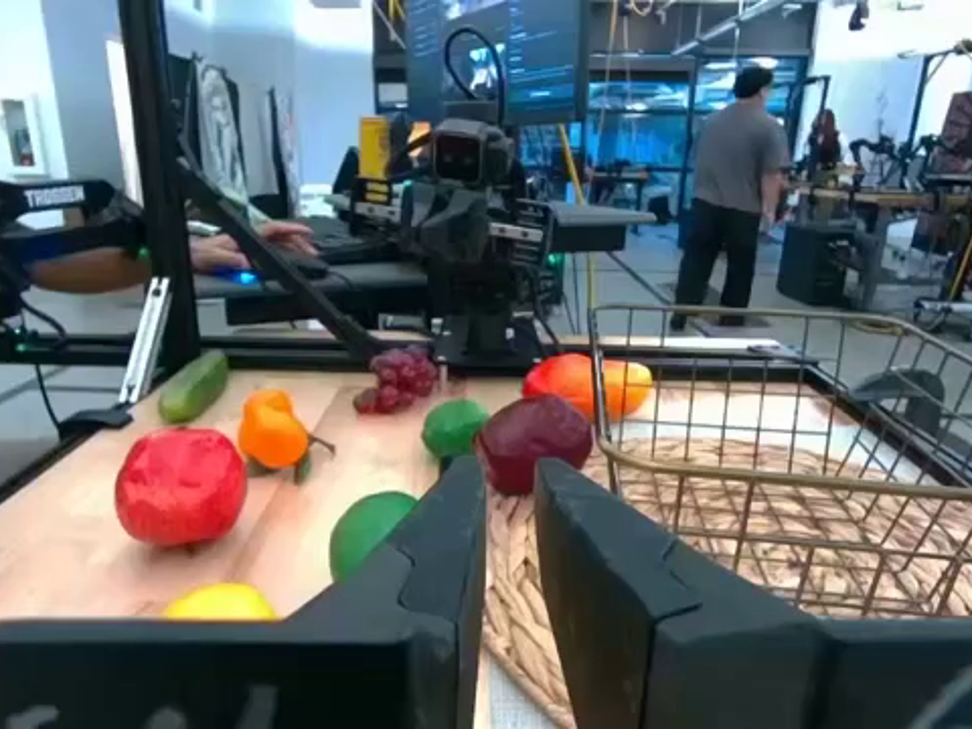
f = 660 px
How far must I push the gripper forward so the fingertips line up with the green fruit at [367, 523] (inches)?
The green fruit at [367, 523] is 8.0 in ahead.
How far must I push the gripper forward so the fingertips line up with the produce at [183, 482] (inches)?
The produce at [183, 482] is 9.8 in ahead.
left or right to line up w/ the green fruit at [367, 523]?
The answer is left.
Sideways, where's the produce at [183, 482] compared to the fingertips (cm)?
About 17.5 cm left.
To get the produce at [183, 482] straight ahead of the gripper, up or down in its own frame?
It's down.
